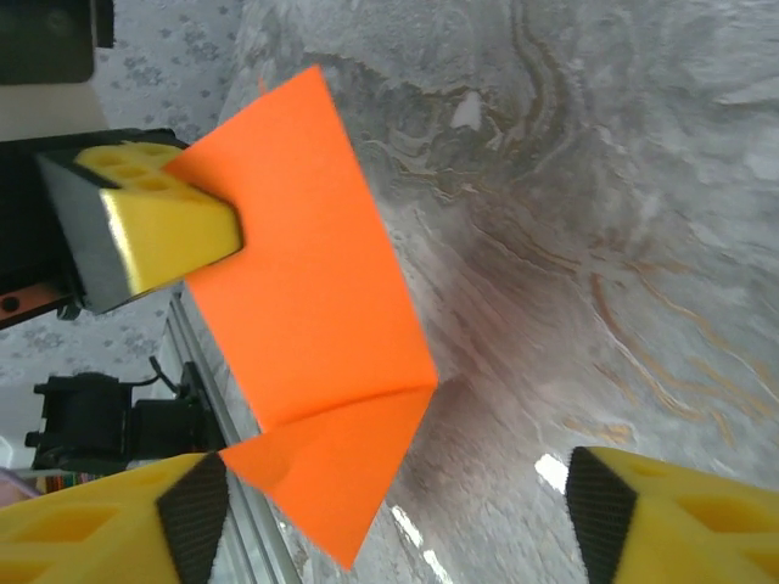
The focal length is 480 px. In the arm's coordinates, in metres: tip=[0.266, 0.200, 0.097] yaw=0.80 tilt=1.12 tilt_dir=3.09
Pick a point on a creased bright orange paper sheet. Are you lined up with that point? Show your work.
Creased bright orange paper sheet: at (309, 315)
Spot straight below the gripper: (629, 456)
Offset right in the image ~ -0.057 m
Offset up in the image ~ 0.045 m
Image right, in the arm's axes = (cos(yaw), sin(yaw)) = (cos(0.80), sin(0.80)) = (0.697, 0.717)
Image up, in the arm's axes = (-sin(yaw), cos(yaw)) = (-0.717, 0.697)
Move = offset right * image right + offset up * image up = -0.057 * (0.697, 0.717) + 0.045 * (-0.717, 0.697) = (-0.072, -0.010) m
Goal = tip + move = (0.266, 0.200) + (-0.072, -0.010) = (0.194, 0.190) m
Distance to move = sqrt((-0.072)**2 + (-0.010)**2) = 0.073 m
Lined up (within 0.02 m)? 0.073 >= 0.02, so no
